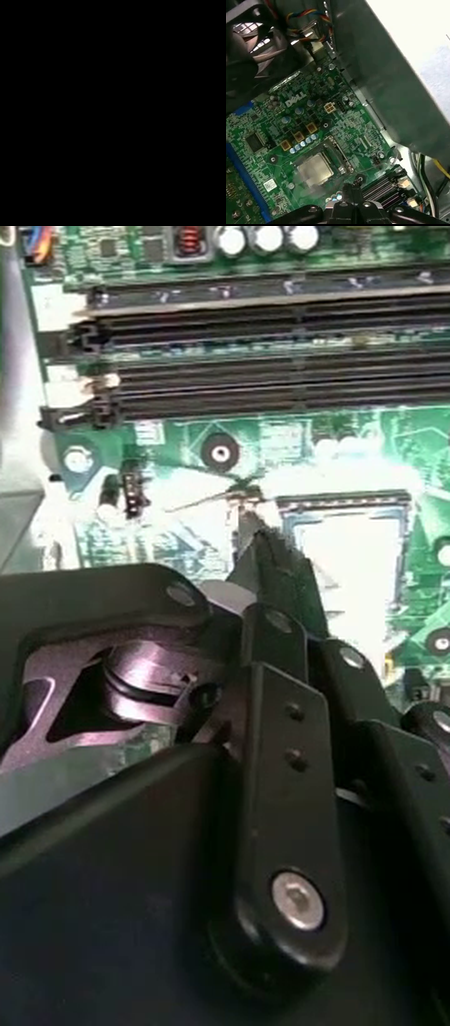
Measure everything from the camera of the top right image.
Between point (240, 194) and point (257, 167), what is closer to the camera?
point (240, 194)

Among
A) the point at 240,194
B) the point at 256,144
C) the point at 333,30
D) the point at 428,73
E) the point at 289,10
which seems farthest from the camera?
the point at 256,144

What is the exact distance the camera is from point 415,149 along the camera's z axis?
15.4 cm

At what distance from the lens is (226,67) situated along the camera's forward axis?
0.370ft

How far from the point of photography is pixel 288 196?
0.217 m

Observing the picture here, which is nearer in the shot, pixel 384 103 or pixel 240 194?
pixel 384 103

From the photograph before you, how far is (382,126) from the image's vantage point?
22.5 cm

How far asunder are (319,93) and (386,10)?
0.494 ft

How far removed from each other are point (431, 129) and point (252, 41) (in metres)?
0.123

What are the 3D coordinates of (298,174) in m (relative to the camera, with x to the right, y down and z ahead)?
(-0.047, 0.074, 0.217)

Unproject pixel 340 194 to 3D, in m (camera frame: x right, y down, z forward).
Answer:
(0.003, 0.096, 0.214)

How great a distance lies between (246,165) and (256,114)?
0.063 meters

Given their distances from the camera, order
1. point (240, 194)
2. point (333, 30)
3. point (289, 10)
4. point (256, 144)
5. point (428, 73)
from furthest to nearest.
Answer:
point (256, 144) → point (240, 194) → point (333, 30) → point (289, 10) → point (428, 73)

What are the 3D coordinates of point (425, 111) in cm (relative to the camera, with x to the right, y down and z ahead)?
(4.4, 0.0, 9.2)

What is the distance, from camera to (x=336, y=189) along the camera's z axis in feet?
0.706

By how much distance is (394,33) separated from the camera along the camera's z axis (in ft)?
0.263

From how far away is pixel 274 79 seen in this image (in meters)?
0.172

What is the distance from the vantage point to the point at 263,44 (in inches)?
6.60

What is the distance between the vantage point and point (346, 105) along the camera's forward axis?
22.1 centimetres

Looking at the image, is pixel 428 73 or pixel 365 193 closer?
pixel 428 73

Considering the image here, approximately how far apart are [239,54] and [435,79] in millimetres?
114

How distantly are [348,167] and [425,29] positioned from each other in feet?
0.560

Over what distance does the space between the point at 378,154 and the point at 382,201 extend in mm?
54
